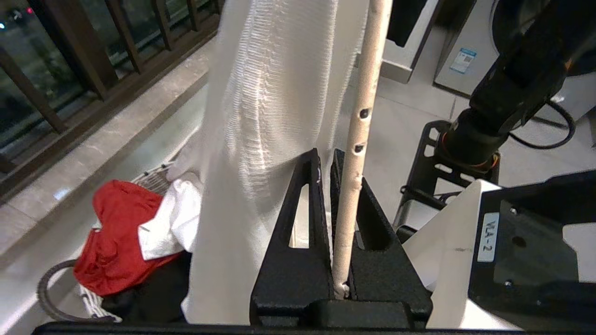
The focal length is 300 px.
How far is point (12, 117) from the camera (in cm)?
67.6
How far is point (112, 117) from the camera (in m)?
0.830
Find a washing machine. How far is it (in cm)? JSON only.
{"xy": [499, 19], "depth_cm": 116.2}
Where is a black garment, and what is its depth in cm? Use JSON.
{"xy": [145, 304], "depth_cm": 52.7}
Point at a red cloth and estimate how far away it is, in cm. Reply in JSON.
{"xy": [112, 269], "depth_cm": 54.1}
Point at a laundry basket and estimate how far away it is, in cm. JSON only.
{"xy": [152, 179], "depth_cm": 67.6}
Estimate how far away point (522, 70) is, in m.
0.407
